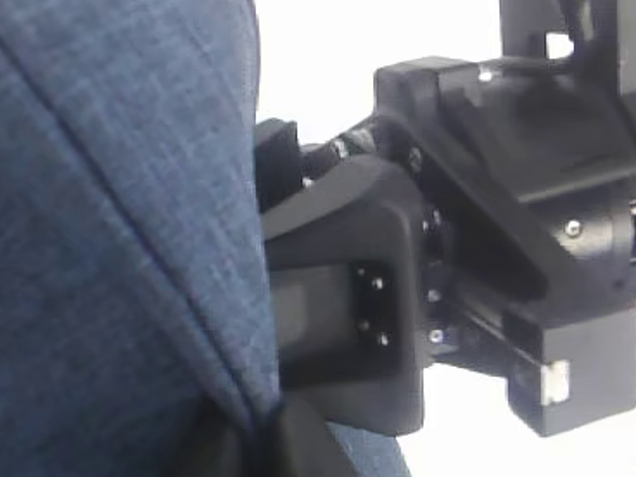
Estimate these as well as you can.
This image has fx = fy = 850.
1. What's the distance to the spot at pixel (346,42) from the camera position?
47.5 centimeters.
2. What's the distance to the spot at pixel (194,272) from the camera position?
9.5 centimeters.
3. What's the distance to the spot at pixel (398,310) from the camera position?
17.6 centimeters.
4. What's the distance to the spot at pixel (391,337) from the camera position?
17.8 centimeters.
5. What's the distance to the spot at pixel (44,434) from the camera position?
9.8 centimeters.
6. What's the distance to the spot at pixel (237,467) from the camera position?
9.6 centimeters.
